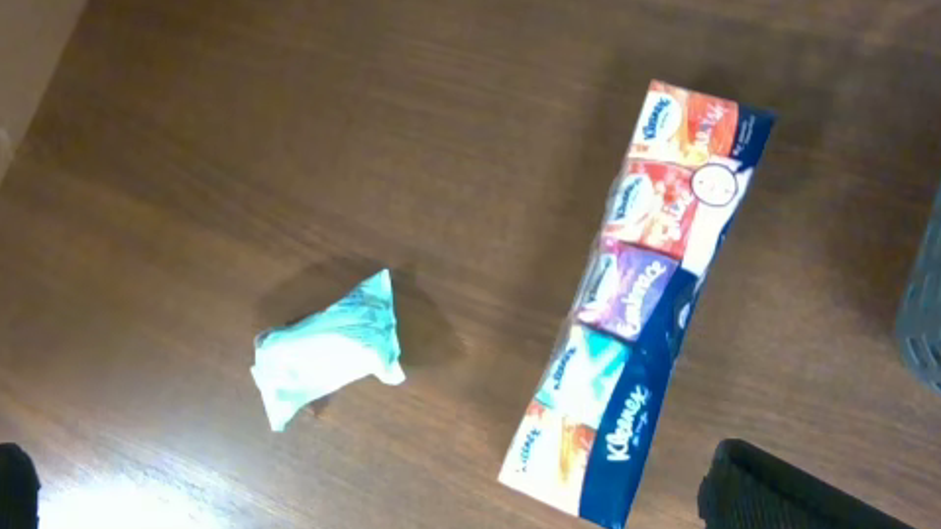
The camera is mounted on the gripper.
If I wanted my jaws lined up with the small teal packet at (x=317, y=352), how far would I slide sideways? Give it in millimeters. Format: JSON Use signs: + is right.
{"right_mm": -53}

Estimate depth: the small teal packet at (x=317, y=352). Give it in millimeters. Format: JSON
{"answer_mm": 438}

